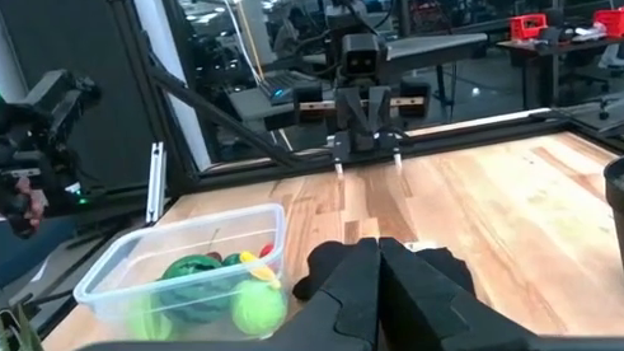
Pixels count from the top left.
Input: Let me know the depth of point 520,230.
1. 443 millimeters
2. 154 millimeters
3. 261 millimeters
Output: 1.
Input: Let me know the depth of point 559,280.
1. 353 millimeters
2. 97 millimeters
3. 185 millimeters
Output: 1.
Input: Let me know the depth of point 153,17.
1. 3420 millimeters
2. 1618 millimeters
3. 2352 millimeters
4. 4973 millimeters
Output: 1.
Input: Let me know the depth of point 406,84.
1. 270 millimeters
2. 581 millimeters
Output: 2.
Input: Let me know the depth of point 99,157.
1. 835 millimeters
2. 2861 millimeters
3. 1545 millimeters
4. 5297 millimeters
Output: 2.
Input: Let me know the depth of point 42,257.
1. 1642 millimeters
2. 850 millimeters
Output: 1.
